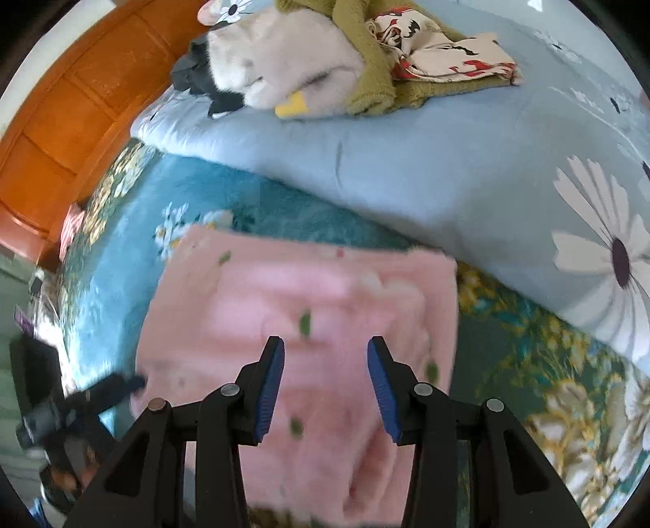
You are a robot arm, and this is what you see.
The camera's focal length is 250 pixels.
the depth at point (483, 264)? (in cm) That's 18.2 cm.
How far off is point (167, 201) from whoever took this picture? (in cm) Point (167, 201) sits about 39.1 cm away.
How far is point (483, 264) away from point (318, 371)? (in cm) Roughly 16.0 cm in a straight line.
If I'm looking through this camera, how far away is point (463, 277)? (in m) It's roughly 0.202 m from the lens.
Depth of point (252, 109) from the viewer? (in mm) Its depth is about 319 mm.
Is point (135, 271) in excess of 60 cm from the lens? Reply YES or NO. NO
